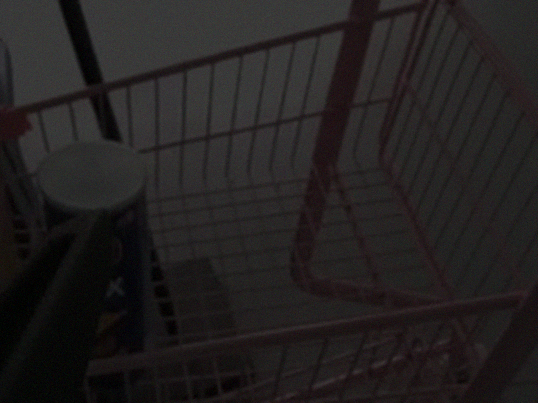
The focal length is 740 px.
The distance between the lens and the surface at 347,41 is 77 centimeters.
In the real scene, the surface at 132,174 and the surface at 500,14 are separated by 189 centimeters, point to point.
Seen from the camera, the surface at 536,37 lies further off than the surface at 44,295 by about 195 centimeters.
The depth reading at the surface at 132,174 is 49 centimeters.
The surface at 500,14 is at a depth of 214 centimeters.
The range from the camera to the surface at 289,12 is 224 centimeters.
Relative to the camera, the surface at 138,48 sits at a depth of 217 centimeters.
